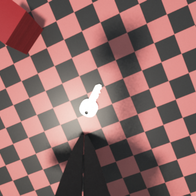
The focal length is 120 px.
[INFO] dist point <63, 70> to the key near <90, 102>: 5 cm
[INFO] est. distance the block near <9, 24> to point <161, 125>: 17 cm
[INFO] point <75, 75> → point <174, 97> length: 11 cm
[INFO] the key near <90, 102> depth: 13 cm
